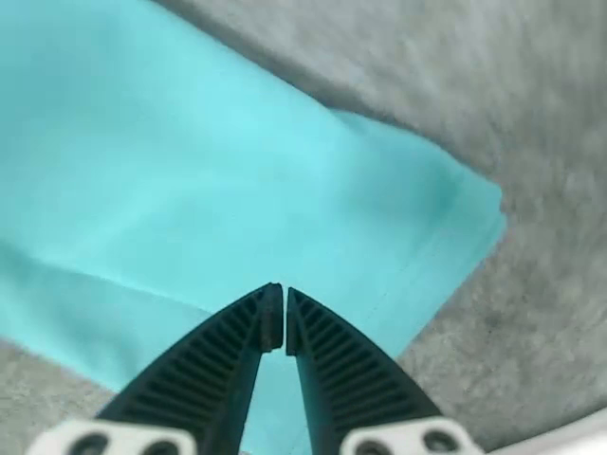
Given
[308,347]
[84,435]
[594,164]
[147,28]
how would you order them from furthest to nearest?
1. [594,164]
2. [147,28]
3. [308,347]
4. [84,435]

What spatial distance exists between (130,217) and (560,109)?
0.558 ft

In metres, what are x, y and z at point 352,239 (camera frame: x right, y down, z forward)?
(0.016, 0.005, 0.178)

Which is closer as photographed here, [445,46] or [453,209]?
[445,46]

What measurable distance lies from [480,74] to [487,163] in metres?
0.034

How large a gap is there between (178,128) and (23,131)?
0.057m

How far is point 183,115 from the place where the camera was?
0.157 metres

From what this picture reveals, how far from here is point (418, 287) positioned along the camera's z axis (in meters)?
0.187

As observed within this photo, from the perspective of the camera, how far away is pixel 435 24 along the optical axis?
0.483 feet

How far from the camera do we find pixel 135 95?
154mm

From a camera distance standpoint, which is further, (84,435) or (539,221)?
(539,221)

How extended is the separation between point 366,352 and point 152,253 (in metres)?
0.113

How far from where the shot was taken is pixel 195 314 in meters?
0.191

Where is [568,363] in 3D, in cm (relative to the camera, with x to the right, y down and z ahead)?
(12.1, 6.4, 20.3)

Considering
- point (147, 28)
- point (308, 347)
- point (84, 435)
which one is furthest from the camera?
point (147, 28)

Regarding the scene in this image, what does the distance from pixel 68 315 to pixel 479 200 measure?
7.19 inches

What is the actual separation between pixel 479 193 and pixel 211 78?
112mm

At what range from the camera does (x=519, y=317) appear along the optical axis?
193mm

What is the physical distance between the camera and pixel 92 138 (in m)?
0.160

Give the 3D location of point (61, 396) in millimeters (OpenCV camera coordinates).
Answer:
(-121, 81, 206)

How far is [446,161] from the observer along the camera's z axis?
166mm

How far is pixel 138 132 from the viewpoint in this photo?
0.159m

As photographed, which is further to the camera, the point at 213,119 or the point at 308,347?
the point at 213,119
